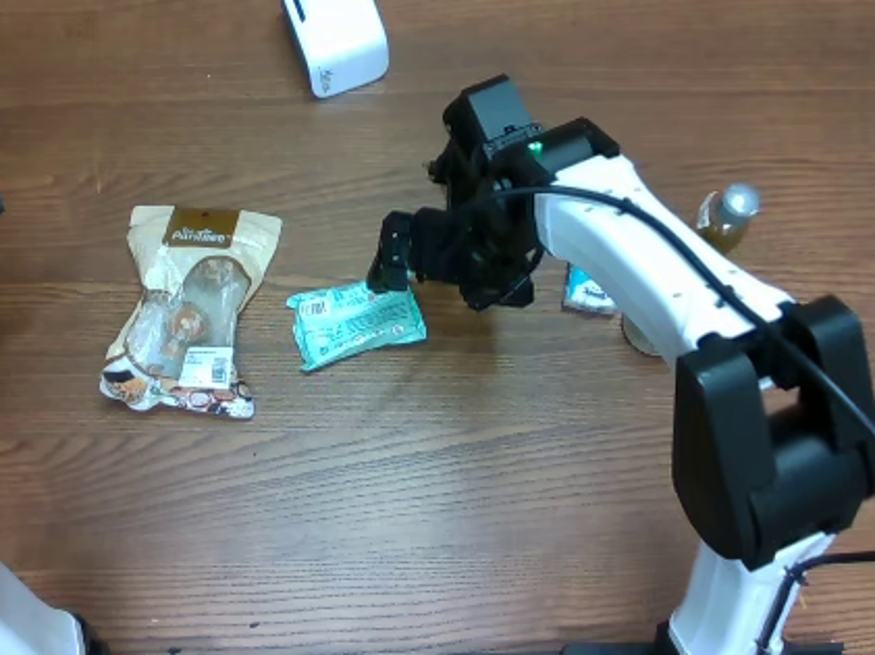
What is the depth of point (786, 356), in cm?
50.4
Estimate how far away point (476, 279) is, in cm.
78.6
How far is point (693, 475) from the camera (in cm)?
51.4
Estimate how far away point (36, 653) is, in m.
0.613
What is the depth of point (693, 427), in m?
0.491
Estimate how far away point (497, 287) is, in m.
0.796
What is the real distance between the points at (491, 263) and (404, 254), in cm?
7.8
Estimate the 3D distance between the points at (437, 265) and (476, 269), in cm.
3.3
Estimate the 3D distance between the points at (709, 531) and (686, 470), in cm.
3.6
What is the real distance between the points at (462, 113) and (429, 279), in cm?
13.6
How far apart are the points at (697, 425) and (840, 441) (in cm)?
7.9
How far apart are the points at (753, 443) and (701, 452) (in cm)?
2.9
